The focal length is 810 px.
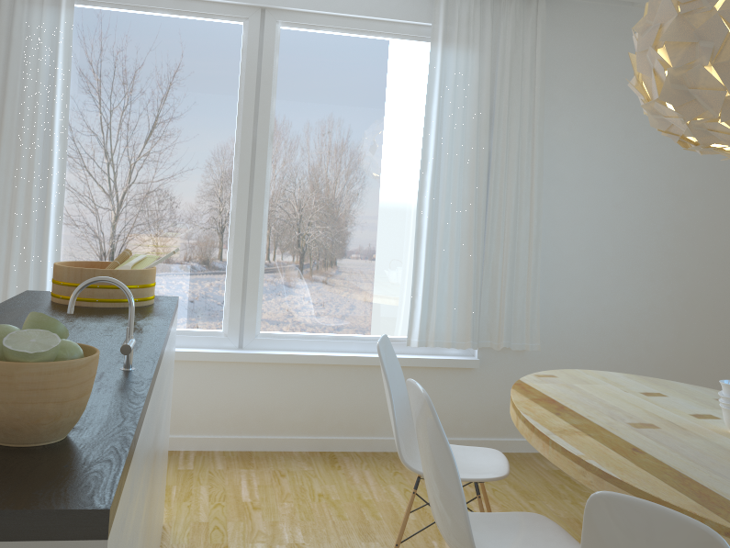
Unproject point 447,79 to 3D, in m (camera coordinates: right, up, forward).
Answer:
(0.47, 1.11, 4.58)

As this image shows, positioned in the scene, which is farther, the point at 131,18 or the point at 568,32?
the point at 568,32

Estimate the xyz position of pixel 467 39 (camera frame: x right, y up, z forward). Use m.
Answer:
(0.59, 1.34, 4.54)

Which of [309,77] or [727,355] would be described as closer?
[309,77]

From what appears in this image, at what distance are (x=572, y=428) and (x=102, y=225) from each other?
288 cm

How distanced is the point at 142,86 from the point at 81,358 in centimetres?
337

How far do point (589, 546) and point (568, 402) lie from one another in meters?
1.43

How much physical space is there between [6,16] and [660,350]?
13.7 feet

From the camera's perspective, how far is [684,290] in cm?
501

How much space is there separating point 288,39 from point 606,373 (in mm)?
2488

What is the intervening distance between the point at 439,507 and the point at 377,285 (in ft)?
8.48

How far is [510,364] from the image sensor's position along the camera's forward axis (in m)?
4.84

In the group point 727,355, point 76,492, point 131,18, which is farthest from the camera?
point 727,355

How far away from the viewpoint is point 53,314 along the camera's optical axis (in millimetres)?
2723

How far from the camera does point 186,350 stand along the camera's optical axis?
447cm

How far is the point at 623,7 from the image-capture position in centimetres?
478

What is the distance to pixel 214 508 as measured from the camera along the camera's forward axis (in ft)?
12.2

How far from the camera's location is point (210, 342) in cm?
456

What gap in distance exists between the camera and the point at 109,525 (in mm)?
1102

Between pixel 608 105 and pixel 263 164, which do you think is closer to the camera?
pixel 263 164

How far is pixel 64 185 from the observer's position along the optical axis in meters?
4.26

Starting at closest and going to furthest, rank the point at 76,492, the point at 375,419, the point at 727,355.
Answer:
the point at 76,492
the point at 375,419
the point at 727,355

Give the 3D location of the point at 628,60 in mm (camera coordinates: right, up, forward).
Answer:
(1600, 1295, 4821)
